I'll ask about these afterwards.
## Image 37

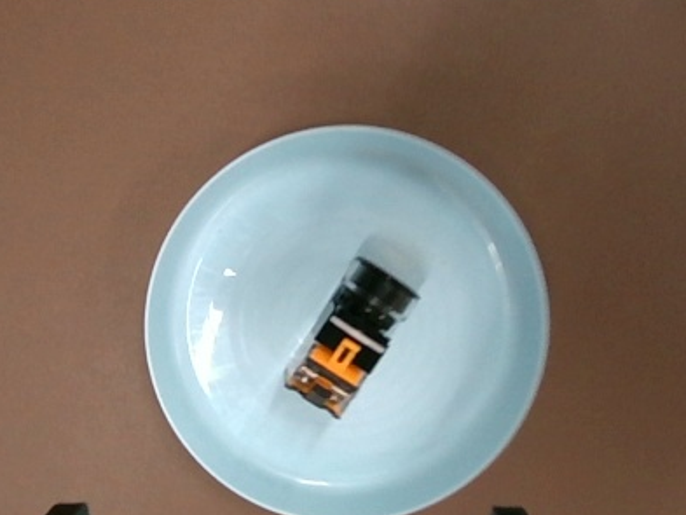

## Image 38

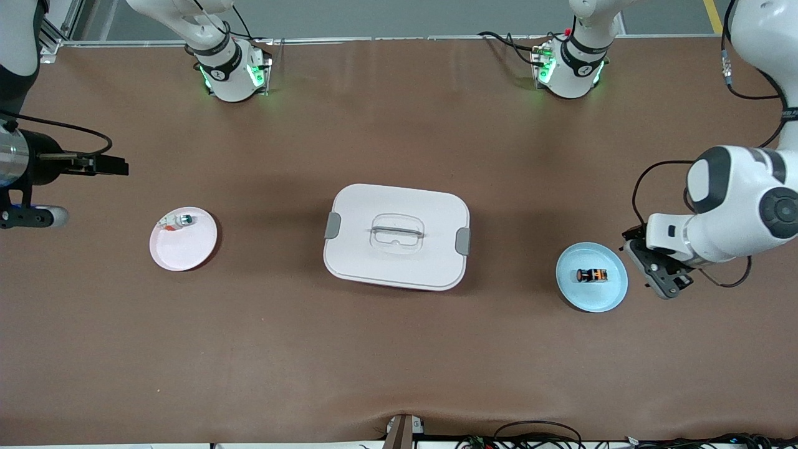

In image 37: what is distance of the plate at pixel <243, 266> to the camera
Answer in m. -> Roughly 0.316 meters.
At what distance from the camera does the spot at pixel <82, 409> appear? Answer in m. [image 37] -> 0.324 meters, roughly.
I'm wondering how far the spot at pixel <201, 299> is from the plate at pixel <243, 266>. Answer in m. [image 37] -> They're about 0.025 meters apart.
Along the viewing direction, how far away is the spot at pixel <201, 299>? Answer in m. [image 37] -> Maybe 0.315 meters.
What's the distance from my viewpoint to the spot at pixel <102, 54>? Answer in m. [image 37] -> It's roughly 0.312 meters from the lens.
